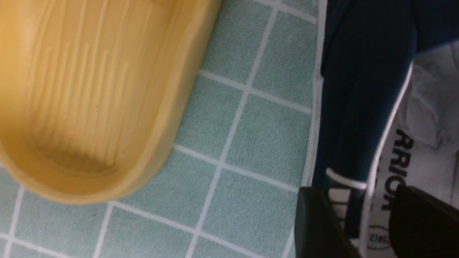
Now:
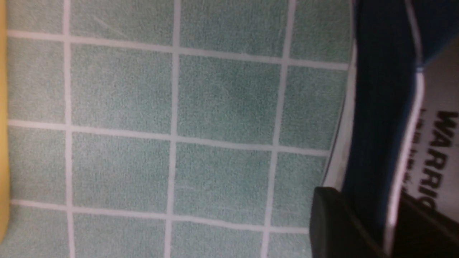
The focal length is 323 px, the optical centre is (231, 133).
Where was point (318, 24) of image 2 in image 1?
out of view
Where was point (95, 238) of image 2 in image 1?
[234, 198]
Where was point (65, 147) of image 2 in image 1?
[237, 106]
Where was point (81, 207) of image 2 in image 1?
[231, 165]
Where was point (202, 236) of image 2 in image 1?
hidden
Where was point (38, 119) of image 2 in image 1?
[221, 75]
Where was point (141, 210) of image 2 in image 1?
[285, 182]
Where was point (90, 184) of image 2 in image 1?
[248, 146]
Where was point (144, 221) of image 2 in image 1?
[285, 193]
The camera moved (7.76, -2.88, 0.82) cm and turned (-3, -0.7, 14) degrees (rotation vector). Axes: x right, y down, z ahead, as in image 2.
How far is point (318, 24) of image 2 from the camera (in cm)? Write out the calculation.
Match in image 1: out of view, so can't triangulate
Depth: about 13.9 cm
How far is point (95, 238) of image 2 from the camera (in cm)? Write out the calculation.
Match in image 1: (234, 198)
Lens distortion: small
Corrected for the turn = (234, 198) rotated by (3, 0.7, -14) degrees = (251, 178)
Parallax in x = 251 - 95 = 156 px
Pixels from centre = 251 - 231 = 20 px
Depth = (focal length * move right - pixels from centre * move ahead) / parallax = (323 * 7.76 - 20 * 0.82) / 156 = (2506.48 - 16.4) / 156 = 2490.08 / 156 = 16.0 cm
